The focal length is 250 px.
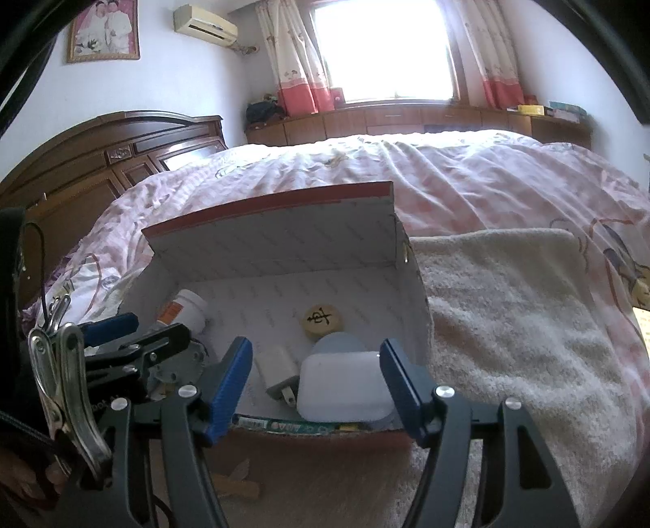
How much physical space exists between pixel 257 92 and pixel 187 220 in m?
2.80

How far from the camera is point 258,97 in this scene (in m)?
2.25

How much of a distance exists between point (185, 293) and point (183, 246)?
71 millimetres

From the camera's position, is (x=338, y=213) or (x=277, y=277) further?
(x=277, y=277)

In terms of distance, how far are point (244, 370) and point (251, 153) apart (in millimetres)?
1213

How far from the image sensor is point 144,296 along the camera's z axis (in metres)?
0.23

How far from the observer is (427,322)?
4.95 inches

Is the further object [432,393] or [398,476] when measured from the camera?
[398,476]

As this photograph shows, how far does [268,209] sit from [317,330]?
10.9 centimetres

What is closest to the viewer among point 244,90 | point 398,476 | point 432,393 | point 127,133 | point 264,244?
point 432,393

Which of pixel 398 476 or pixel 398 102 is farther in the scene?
pixel 398 102

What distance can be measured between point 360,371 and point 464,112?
2522mm

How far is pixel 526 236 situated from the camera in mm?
210

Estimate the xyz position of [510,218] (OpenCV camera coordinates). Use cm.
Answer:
(23.2, -6.0, 24.5)

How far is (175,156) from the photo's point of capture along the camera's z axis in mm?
1205

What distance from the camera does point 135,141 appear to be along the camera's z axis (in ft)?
3.08

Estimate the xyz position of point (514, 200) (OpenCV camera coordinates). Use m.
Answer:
(0.264, -0.091, 0.263)

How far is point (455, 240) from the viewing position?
0.793ft

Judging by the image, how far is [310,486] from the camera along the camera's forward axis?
10.5 centimetres

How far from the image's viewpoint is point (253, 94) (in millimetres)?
2228

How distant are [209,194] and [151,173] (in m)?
0.84

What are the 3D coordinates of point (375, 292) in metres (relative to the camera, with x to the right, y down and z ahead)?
(0.044, 0.025, 0.214)

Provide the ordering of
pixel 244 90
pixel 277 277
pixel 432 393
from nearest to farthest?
pixel 432 393
pixel 277 277
pixel 244 90
